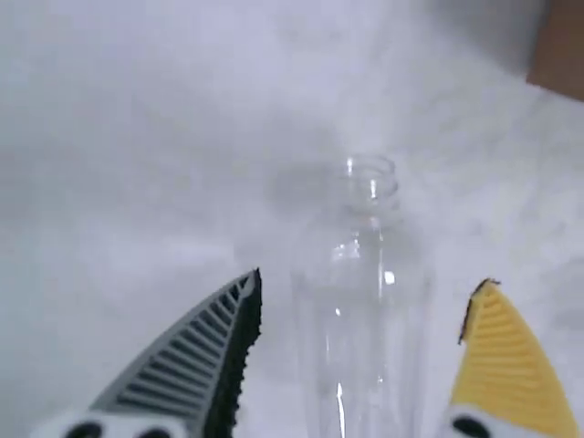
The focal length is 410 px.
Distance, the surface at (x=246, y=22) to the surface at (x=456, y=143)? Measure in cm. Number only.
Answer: 7.3
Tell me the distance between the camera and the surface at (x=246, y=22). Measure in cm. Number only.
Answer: 11.3
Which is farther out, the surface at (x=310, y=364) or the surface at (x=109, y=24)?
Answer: surface at (x=310, y=364)
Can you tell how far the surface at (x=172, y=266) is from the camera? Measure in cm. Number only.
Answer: 14.8
